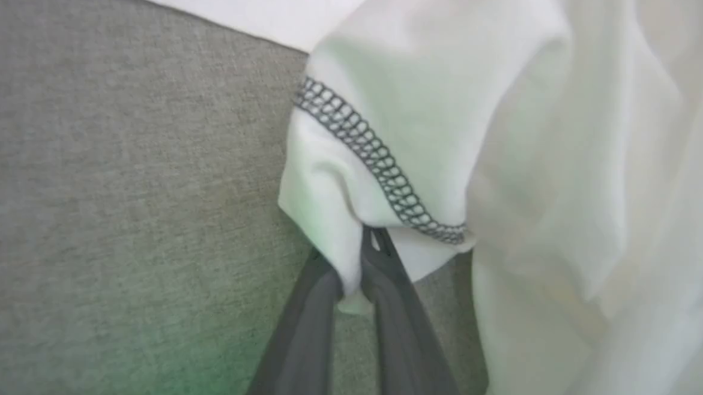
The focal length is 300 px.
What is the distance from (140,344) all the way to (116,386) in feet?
0.04

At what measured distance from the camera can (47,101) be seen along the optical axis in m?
0.08

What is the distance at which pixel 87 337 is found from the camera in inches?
2.91

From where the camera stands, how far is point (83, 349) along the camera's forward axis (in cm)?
7.3

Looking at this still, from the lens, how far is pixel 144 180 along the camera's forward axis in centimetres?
8.6

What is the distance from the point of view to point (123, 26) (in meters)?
0.10

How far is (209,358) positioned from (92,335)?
0.104 feet

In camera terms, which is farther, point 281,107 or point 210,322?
point 281,107

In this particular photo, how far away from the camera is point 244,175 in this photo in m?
0.10

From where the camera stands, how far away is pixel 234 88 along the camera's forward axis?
102 millimetres

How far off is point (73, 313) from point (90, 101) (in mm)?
63

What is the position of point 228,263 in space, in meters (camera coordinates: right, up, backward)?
(-0.038, -0.020, -0.089)

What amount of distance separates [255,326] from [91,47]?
0.11 metres

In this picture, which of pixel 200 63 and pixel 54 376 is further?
pixel 200 63

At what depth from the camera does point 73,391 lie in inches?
2.79

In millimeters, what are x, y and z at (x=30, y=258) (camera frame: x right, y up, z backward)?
(-88, -17, -73)
